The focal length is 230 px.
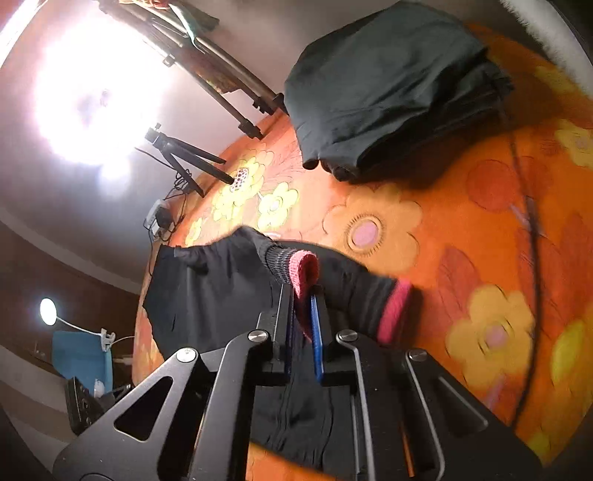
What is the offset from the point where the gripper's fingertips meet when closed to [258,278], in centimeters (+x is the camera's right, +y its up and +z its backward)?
(-4.8, -1.4, -12.0)

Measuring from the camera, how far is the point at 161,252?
57.2 cm

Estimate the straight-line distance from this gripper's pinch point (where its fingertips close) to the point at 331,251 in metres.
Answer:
0.068

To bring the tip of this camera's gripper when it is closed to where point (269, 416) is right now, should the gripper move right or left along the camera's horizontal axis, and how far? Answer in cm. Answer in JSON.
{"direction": "left", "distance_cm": 3.0}

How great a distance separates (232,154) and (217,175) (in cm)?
11.9

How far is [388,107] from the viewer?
16.7 cm

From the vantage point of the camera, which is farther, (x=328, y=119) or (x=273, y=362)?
(x=328, y=119)

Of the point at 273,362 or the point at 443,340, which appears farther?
the point at 443,340

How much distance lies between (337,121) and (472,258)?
0.546 feet

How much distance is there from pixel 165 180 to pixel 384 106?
0.692 meters

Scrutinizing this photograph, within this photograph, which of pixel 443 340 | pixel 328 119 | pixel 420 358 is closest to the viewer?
pixel 420 358

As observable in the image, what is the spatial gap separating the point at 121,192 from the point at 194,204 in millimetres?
413

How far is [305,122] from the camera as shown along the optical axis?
229 millimetres

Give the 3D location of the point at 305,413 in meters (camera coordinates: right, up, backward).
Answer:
(0.004, -0.150, -0.144)

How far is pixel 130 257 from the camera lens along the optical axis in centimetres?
117.8

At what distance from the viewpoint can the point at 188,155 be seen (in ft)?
1.264

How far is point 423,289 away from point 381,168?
0.129 meters

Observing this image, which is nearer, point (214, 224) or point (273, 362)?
point (273, 362)

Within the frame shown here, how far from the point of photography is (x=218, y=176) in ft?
1.365

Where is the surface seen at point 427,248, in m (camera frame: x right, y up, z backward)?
(0.099, -0.012, -0.156)

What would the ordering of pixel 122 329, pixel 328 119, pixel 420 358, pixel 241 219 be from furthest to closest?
1. pixel 122 329
2. pixel 241 219
3. pixel 328 119
4. pixel 420 358

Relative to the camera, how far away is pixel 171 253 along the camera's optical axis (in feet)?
1.655

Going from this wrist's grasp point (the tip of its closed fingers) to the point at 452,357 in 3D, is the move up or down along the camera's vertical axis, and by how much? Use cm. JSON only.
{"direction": "down", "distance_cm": 4.8}

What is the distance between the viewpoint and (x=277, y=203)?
30.0cm

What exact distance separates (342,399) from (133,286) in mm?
2256

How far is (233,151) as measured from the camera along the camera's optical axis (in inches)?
20.05

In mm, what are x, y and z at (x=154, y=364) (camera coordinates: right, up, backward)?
(-340, -306, -381)
